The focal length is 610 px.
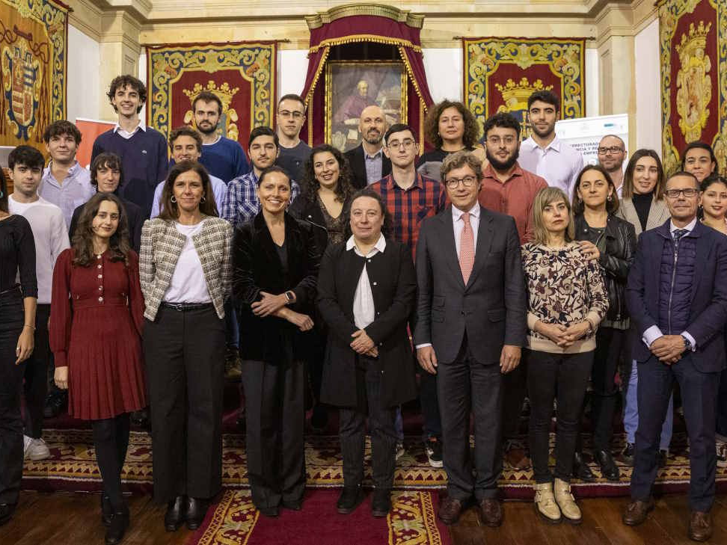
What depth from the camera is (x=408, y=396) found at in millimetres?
2596

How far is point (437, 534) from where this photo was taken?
2.48 m

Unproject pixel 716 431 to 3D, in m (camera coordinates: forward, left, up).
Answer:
(3.10, -1.80, -0.81)

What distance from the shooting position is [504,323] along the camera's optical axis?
2.55 metres

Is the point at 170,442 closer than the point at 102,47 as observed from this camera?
Yes

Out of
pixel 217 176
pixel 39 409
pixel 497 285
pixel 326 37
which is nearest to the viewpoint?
pixel 497 285

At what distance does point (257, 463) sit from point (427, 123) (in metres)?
1.99

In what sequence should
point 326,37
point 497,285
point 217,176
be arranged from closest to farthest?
point 497,285
point 217,176
point 326,37

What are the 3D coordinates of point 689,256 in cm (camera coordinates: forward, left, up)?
(247, -133, 6)

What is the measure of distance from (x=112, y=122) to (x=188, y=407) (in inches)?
237

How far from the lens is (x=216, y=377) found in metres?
2.59

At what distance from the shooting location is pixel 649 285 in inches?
100

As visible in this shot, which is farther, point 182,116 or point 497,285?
point 182,116

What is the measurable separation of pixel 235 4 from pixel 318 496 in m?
7.27

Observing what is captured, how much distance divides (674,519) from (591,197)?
4.75 feet

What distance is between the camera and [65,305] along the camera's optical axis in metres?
2.45

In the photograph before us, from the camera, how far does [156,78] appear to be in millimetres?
8377

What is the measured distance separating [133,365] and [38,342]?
0.74 metres

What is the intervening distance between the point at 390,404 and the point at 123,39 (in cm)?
724

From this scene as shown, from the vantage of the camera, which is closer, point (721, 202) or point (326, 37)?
point (721, 202)

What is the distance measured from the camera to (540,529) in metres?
2.55

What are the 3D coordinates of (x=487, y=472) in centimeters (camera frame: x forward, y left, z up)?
(259, -53, -85)

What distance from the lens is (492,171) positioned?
3.15 meters
